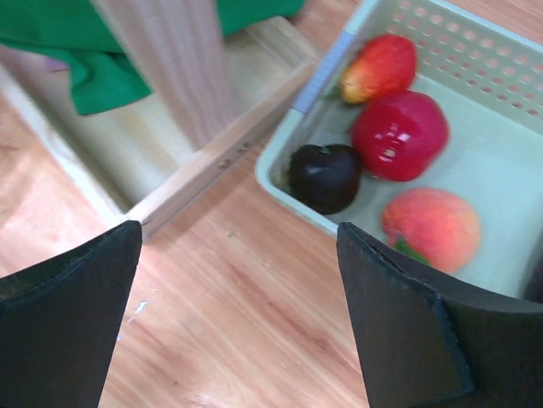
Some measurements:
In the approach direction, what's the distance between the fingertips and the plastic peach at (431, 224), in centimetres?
6.6
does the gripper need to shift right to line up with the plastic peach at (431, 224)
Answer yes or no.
Yes
